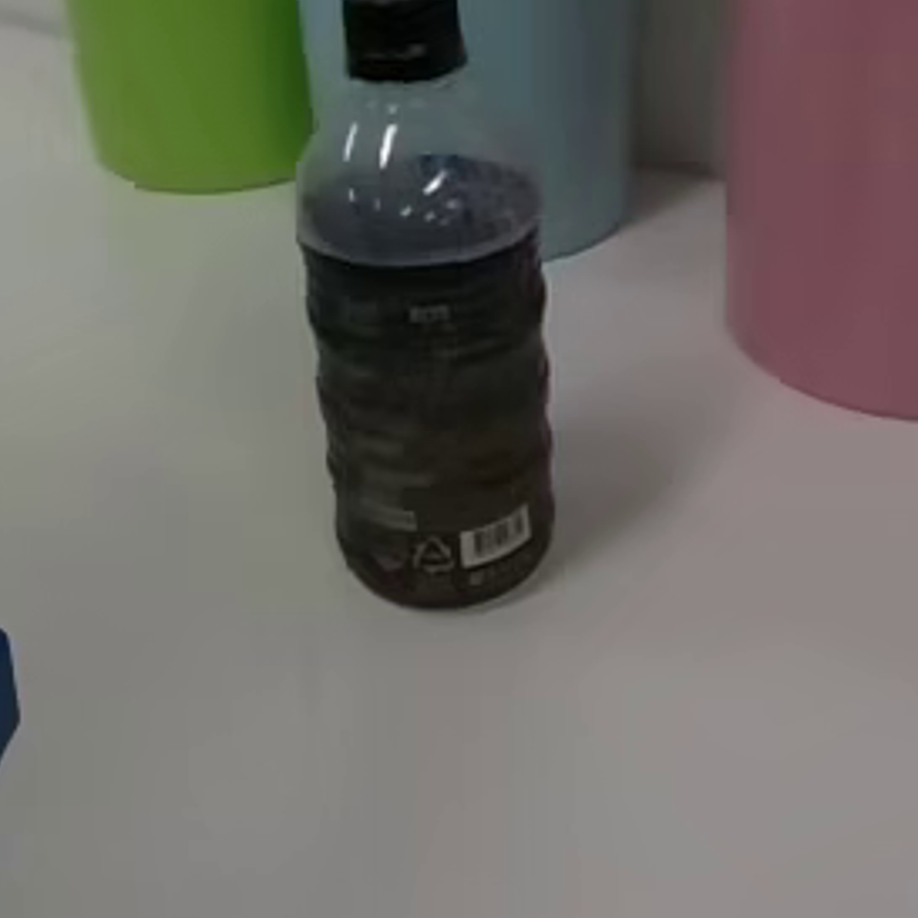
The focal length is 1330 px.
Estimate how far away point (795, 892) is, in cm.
31.1
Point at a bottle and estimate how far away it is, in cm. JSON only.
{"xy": [425, 280], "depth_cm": 34.5}
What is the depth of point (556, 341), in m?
0.540
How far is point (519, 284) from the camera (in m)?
0.360
